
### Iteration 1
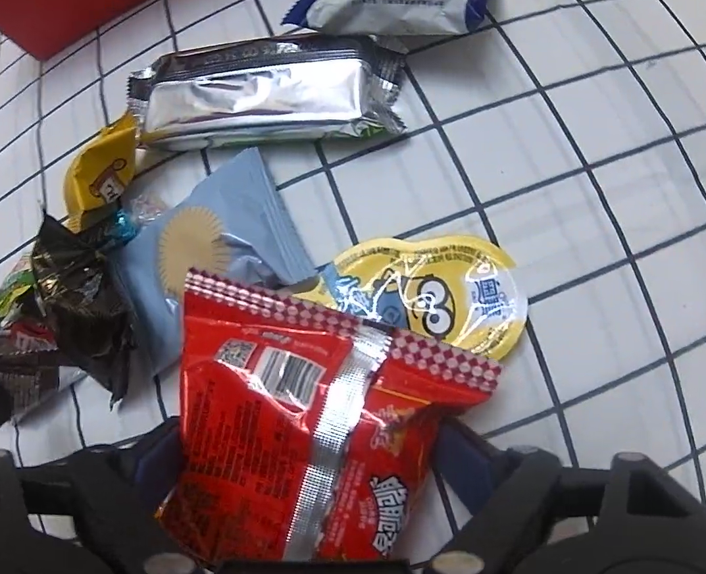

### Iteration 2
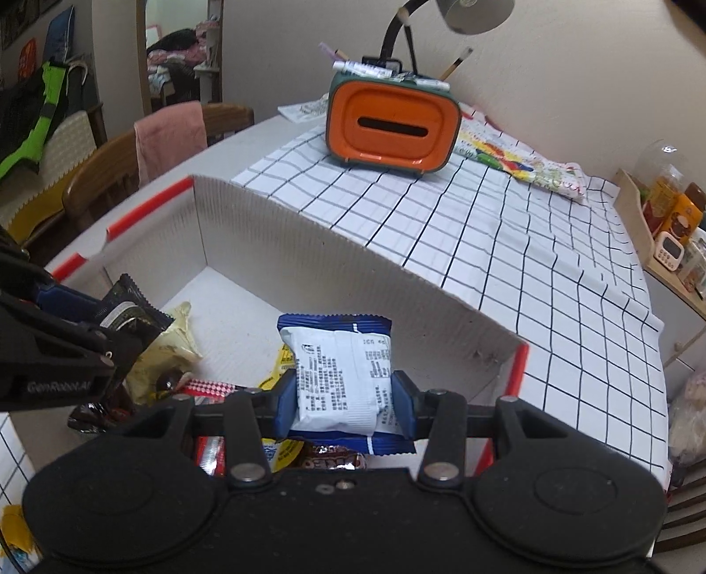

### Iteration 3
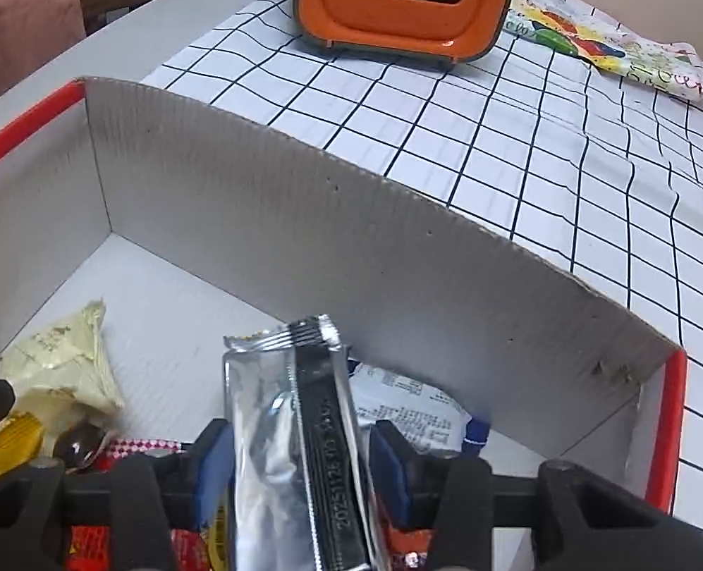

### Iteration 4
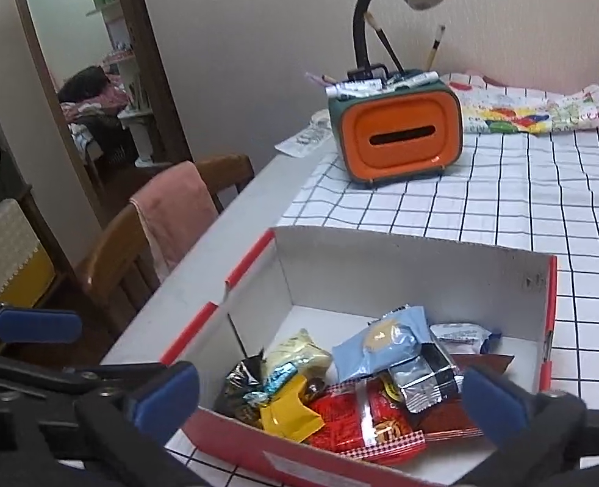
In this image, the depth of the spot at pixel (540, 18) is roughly 32.0 inches.
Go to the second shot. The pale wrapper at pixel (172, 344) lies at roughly 8.2 inches from the camera.
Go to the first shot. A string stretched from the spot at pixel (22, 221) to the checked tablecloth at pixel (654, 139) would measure 12.1 inches.
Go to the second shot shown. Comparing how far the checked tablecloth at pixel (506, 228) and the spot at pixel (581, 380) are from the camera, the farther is the checked tablecloth at pixel (506, 228).
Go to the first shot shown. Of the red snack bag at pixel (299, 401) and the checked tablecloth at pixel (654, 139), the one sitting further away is the checked tablecloth.
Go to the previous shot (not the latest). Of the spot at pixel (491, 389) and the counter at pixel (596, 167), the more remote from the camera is the counter at pixel (596, 167).
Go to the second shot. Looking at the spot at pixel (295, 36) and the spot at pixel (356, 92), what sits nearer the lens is the spot at pixel (356, 92).
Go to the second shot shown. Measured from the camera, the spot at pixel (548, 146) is 25.9 inches away.
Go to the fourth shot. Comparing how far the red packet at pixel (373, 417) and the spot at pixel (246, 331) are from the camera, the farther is the spot at pixel (246, 331).
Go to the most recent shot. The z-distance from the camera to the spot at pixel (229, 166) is 36.0 inches.
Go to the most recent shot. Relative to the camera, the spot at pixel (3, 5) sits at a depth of 60.4 inches.
